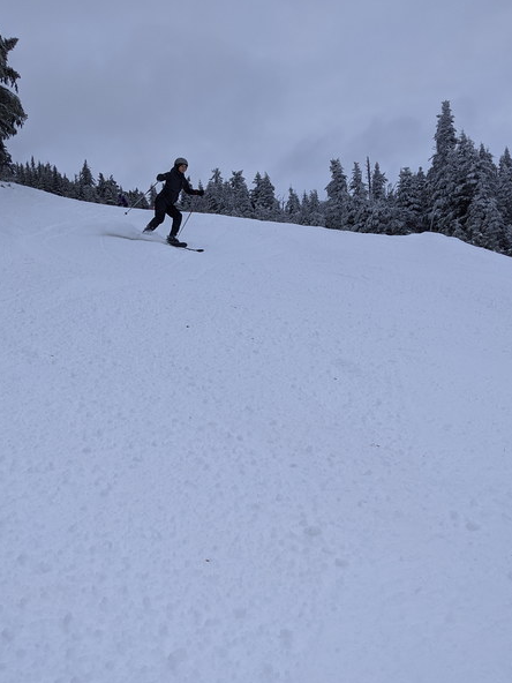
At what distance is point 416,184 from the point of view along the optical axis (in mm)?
46152

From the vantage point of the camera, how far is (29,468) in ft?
11.8

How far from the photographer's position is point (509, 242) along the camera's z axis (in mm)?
39637

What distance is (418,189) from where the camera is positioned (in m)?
45.8

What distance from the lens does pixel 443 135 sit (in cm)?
4242

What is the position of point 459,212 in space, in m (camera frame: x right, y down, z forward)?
(16.57, -10.37, 39.49)

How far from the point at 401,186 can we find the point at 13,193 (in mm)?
40438

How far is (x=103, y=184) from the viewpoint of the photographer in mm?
75143

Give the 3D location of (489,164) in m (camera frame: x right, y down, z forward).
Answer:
(19.61, -14.76, 41.04)

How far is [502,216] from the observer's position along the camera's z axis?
3969 cm

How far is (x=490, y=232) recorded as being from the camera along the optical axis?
35435 mm

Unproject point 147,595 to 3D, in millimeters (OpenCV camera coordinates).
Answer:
(-658, 1534, 2741)

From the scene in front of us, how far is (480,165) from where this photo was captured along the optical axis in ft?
123

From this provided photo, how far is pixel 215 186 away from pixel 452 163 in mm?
34050
